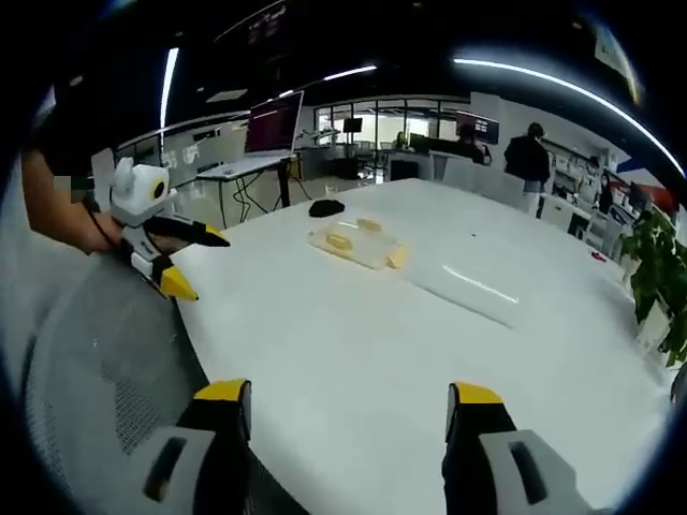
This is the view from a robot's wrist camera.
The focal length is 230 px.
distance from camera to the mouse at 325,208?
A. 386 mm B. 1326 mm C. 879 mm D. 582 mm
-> D
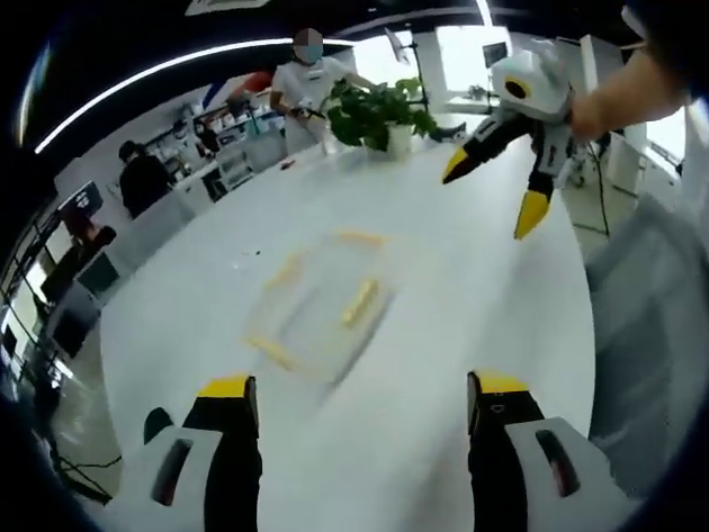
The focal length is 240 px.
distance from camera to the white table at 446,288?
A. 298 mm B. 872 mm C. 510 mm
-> A
